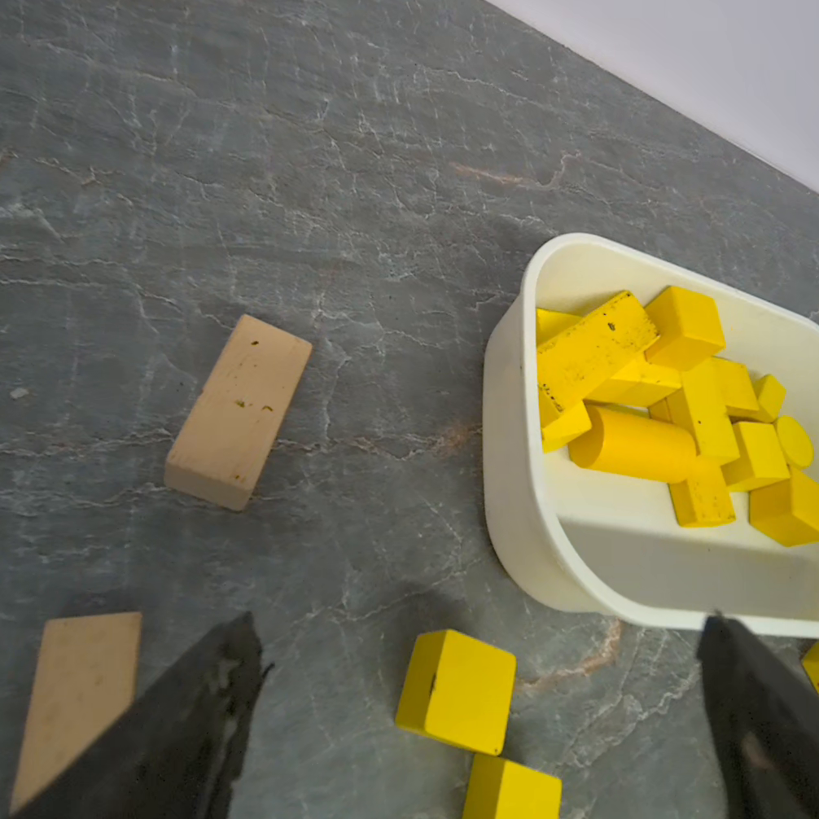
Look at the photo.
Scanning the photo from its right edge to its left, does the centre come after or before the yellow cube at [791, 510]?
After
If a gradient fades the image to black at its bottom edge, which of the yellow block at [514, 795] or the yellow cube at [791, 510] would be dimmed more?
The yellow block
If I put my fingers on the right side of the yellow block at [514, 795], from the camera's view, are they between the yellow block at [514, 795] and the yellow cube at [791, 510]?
Yes
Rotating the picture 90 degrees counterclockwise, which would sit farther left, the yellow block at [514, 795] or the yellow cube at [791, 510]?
The yellow cube
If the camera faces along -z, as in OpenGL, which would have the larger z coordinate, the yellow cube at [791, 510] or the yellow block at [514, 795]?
The yellow block
